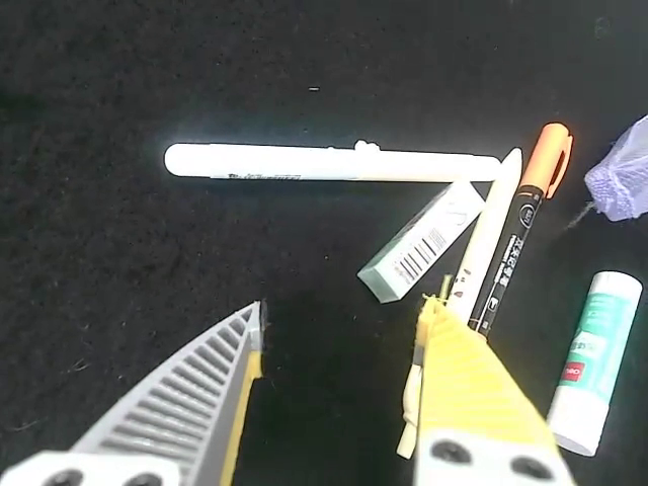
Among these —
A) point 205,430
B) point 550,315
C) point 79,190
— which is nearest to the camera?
point 205,430

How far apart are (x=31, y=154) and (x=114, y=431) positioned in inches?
4.27

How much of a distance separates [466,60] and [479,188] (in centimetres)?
6.4

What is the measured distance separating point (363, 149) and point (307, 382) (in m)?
0.09

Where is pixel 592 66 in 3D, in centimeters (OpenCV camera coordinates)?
(14.9, -9.0, 24.4)

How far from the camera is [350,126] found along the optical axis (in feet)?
0.61

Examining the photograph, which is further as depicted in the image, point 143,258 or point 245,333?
point 143,258

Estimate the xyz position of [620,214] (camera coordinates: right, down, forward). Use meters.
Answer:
(0.142, -0.010, 0.213)

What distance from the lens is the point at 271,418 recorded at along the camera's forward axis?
0.514 ft

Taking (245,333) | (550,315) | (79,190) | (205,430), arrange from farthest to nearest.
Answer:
(550,315)
(79,190)
(245,333)
(205,430)

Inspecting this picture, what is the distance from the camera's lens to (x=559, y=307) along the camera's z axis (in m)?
0.21

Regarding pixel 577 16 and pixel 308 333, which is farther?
pixel 577 16

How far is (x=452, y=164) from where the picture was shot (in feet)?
0.61

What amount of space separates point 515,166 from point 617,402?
0.12 m

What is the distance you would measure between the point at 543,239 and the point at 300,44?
0.14 m

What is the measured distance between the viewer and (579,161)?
0.739ft

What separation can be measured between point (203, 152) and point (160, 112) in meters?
0.03

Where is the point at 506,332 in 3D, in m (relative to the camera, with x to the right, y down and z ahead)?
(0.082, 0.040, 0.194)

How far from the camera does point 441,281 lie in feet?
0.61

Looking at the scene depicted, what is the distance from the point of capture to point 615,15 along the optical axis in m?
0.26

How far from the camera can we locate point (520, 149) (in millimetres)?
214

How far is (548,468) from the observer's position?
0.07m
